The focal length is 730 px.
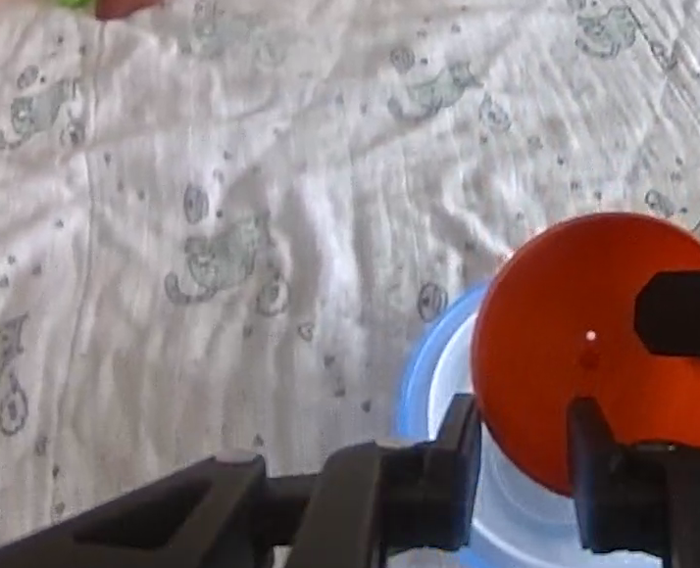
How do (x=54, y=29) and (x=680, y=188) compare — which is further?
(x=54, y=29)

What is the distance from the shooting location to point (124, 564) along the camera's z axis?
73 millimetres

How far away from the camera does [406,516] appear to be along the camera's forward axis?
0.099m

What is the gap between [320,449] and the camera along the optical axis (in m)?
0.240

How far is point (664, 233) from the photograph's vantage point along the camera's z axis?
144 mm

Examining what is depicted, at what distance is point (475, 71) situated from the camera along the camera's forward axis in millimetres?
320

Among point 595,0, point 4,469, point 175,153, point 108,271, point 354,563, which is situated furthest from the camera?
point 595,0

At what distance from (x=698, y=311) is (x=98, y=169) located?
0.259 metres

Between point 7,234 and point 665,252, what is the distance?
0.263m

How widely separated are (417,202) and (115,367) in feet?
0.436

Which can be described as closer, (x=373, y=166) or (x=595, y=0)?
(x=373, y=166)

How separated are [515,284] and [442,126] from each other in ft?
0.548

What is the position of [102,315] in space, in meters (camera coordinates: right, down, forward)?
(-0.096, 0.013, 0.269)

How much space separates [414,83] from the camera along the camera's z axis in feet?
1.029

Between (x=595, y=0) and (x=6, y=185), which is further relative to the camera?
(x=595, y=0)

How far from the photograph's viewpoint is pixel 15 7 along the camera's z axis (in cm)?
36.3

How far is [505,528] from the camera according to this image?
0.185 m

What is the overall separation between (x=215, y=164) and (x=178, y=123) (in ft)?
0.102

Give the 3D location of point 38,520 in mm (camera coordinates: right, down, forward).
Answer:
(-114, 83, 232)

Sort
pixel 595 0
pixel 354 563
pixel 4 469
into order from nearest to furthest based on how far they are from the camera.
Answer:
pixel 354 563 < pixel 4 469 < pixel 595 0

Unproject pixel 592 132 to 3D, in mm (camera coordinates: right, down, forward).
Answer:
(105, -66, 300)

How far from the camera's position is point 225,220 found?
0.939ft

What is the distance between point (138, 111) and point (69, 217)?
6.0cm
